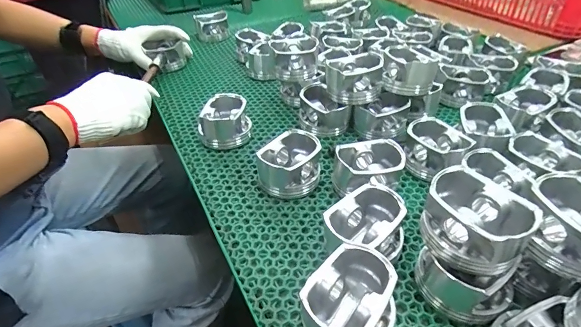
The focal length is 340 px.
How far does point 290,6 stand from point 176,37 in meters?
0.561

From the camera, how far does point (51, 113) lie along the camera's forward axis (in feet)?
1.230

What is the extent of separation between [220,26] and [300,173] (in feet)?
1.738

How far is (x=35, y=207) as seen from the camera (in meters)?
0.546

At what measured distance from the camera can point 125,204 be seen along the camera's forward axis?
2.337 feet

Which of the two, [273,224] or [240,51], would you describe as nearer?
[273,224]

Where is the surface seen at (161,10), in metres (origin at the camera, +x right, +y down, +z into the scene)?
(-0.383, -0.454, 1.001)

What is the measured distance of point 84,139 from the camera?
421 millimetres

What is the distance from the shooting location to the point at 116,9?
101.1cm

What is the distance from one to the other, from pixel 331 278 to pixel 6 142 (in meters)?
0.339

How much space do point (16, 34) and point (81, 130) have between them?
1.287 feet

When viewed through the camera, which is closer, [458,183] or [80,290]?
[458,183]

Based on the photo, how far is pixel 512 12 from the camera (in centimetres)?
79.9

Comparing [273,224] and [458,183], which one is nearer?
[458,183]

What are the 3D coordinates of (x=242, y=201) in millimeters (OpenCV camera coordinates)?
(-56, 45, 395)

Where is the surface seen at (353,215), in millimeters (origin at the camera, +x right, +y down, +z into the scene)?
(63, 52, 335)

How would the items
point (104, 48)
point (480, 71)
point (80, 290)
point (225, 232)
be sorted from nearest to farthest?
point (225, 232), point (80, 290), point (480, 71), point (104, 48)

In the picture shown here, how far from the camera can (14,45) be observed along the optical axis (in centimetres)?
64.0

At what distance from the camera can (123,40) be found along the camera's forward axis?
0.643 metres

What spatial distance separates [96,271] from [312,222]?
13.16 inches

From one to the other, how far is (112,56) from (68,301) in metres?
0.443

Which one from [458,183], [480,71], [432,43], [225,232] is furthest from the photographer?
[432,43]

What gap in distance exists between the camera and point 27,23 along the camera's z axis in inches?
24.20
